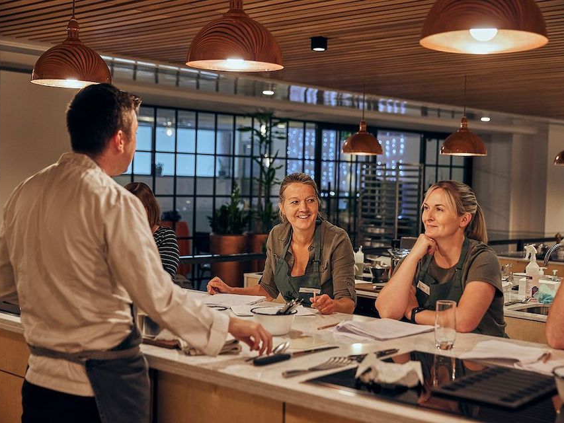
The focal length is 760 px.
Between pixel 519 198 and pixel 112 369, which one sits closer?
pixel 112 369

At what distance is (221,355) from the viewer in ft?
8.16

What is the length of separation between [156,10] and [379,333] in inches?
111

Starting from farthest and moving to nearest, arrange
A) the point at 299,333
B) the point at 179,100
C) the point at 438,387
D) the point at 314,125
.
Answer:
the point at 314,125
the point at 179,100
the point at 299,333
the point at 438,387

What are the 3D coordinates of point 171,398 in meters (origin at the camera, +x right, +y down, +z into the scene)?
(-0.37, 0.63, 2.56)

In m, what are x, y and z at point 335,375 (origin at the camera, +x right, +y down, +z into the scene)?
(0.16, 0.48, 2.25)

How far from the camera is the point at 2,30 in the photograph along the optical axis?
5617 mm

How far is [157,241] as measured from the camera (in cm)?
390

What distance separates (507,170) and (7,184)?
9900mm

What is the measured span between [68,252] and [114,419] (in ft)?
1.69

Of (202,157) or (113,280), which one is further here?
(202,157)

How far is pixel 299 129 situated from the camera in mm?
12928

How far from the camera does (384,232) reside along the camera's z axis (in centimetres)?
1242

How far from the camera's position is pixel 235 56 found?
2.76 metres

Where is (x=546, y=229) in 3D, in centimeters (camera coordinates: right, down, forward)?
(492, 33, 1414)

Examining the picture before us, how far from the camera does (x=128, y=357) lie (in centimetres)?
228

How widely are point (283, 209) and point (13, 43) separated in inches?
133

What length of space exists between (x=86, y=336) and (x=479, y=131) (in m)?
13.1

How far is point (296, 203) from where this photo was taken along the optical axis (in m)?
3.82

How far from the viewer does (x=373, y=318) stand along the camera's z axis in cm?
322

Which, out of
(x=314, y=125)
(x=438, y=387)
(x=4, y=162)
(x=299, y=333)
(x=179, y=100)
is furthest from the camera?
(x=314, y=125)

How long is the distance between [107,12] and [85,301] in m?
3.13

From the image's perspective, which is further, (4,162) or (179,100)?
(179,100)
